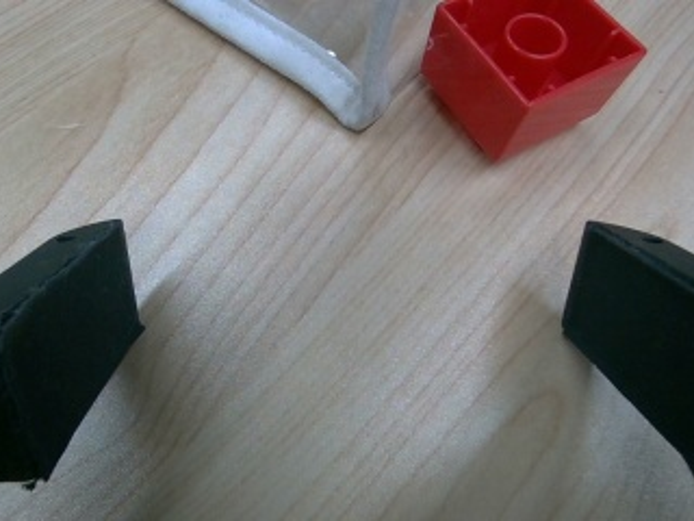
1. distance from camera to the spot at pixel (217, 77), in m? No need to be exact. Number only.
0.12
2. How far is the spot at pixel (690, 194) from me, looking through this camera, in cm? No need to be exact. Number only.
12
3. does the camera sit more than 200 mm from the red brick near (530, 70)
no
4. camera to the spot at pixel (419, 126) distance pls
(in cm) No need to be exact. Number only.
12
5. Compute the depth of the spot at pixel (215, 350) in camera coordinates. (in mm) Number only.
93
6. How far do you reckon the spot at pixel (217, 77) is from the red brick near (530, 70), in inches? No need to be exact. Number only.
3
